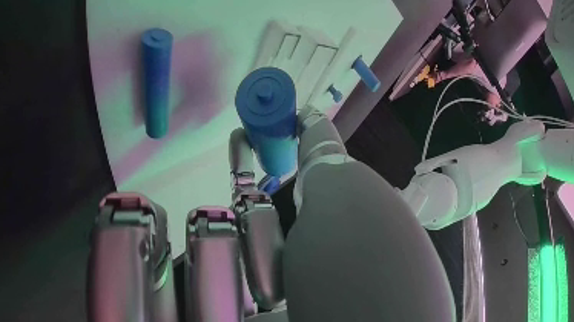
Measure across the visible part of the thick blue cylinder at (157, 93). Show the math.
Physical size ≈ 4.6 cm
Edge pixels: (157, 29), (157, 137)
Size in the image = 137 − 29 = 108 px
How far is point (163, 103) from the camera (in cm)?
8.9
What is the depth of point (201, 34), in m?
0.093
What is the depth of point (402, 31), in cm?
31.4
